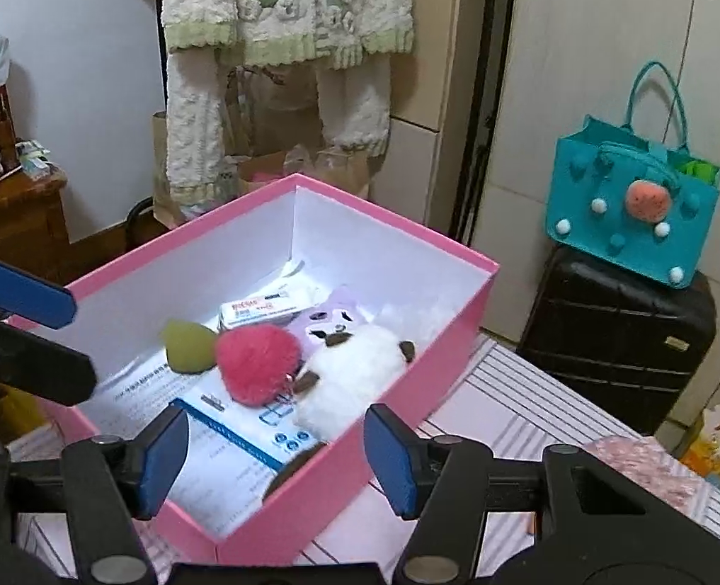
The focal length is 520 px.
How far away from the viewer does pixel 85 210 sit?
146.0 centimetres

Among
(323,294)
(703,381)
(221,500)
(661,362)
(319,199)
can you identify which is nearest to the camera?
(221,500)

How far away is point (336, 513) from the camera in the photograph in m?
0.320

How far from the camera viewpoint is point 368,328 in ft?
1.115

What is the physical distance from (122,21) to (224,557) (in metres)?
1.497

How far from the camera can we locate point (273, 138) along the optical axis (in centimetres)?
149.1

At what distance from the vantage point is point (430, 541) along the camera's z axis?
2.52 inches

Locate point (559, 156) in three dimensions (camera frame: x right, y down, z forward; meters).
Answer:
(0.344, -0.226, 0.832)

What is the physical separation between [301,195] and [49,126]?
1.162 meters

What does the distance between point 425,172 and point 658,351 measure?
74.3cm

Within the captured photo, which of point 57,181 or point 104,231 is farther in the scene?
point 104,231

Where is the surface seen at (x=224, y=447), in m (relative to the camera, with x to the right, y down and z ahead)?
(-0.094, 0.111, 0.355)

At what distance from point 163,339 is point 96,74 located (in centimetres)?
122.7

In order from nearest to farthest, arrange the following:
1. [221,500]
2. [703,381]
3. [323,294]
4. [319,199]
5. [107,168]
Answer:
[221,500] → [319,199] → [323,294] → [703,381] → [107,168]

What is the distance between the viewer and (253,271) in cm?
47.9

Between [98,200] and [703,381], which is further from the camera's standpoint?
[98,200]

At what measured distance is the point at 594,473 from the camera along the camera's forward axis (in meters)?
0.084

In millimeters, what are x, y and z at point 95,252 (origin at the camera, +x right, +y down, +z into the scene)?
(-838, -131, 1531)

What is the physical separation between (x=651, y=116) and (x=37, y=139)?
4.908 feet

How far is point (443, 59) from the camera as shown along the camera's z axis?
1.162 metres

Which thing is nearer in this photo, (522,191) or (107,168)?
(522,191)

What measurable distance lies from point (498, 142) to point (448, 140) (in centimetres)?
24.2

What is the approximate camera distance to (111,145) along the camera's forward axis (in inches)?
55.98
